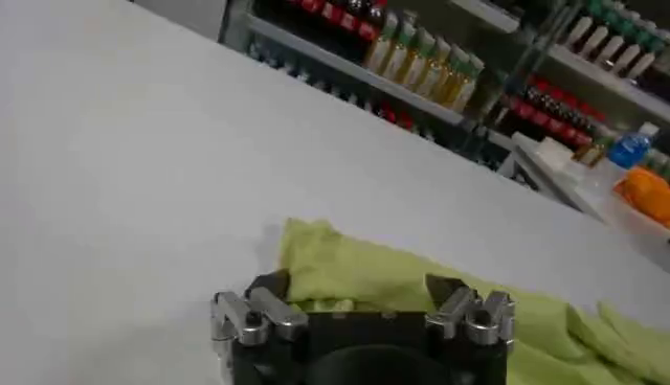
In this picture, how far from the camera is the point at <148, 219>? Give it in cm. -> 21.5 cm
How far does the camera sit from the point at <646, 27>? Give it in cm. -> 113.5 cm
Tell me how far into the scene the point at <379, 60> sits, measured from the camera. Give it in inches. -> 48.2 in
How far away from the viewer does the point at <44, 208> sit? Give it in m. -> 0.191 m
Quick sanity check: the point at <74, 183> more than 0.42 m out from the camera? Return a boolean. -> false
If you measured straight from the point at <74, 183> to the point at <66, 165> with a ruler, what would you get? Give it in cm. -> 1.8 cm
